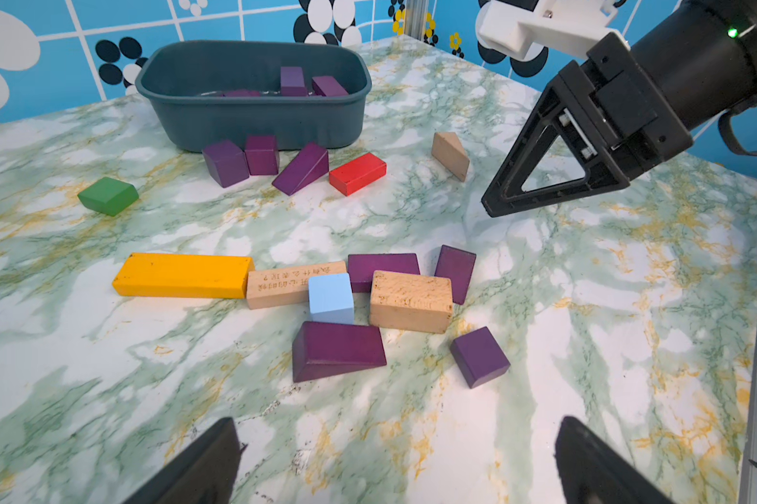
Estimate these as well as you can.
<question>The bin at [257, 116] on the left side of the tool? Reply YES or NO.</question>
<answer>YES</answer>
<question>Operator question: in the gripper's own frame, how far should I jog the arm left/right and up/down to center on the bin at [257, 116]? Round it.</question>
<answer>It's 14 centimetres left and 5 centimetres up.</answer>
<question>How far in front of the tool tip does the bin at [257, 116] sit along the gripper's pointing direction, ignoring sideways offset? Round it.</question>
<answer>Estimated 30 centimetres.</answer>
